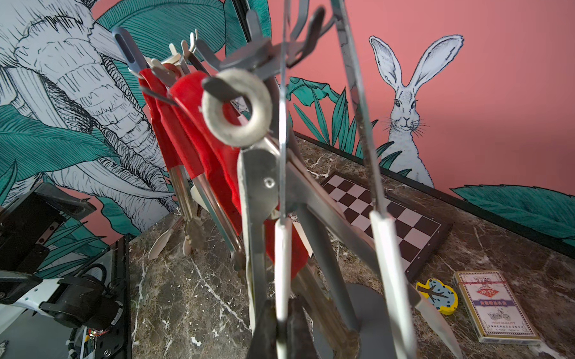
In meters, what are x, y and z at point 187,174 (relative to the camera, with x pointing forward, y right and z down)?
(0.335, -0.160, -0.007)

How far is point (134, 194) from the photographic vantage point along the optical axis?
0.73 metres

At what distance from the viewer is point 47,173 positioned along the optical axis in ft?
1.89

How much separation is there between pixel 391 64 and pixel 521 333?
45.0 centimetres

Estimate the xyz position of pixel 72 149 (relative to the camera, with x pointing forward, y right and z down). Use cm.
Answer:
(58.9, -61.6, -8.1)

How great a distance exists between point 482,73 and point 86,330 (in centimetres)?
96.7

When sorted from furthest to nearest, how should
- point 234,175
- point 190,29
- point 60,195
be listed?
point 190,29 → point 60,195 → point 234,175

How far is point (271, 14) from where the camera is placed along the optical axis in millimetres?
650

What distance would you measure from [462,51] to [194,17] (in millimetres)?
685

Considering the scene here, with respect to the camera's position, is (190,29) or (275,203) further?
(190,29)

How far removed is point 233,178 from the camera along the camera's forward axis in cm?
9.9

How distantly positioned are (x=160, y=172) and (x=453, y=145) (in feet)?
2.77

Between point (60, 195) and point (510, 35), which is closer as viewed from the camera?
point (60, 195)

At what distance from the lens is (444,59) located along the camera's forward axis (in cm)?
38.2

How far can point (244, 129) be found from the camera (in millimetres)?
79

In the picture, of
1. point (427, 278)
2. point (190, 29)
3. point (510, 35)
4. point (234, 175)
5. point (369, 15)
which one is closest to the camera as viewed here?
point (234, 175)

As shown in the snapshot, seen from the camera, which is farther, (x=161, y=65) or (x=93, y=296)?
(x=93, y=296)

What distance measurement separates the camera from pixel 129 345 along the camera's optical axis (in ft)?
1.50

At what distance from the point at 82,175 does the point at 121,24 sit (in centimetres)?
41.9

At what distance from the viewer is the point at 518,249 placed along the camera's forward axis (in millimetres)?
371

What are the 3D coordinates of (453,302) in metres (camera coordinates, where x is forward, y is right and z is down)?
(0.334, 0.255, 0.177)

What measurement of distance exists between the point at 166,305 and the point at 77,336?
25.2cm

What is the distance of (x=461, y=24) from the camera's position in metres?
0.34
